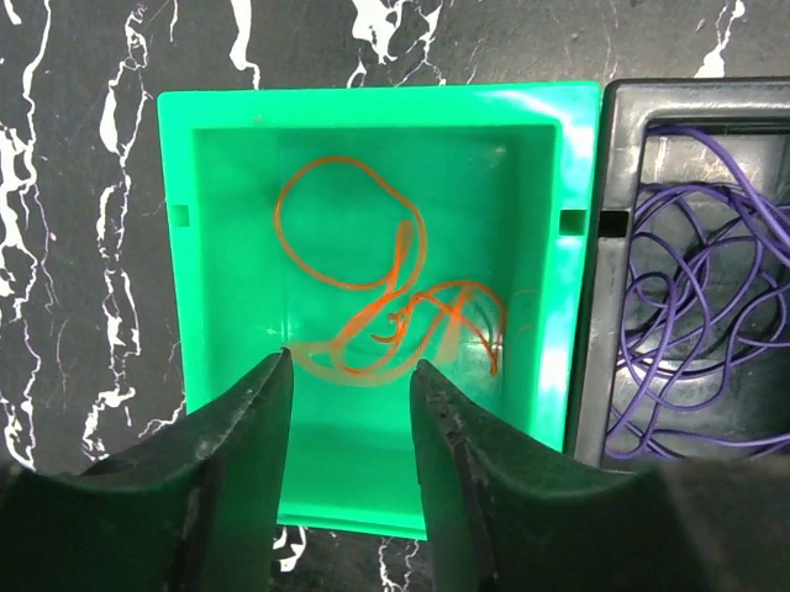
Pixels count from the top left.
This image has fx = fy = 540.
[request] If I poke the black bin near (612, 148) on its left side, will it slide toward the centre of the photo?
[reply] no
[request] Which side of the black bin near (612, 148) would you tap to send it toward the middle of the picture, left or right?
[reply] right
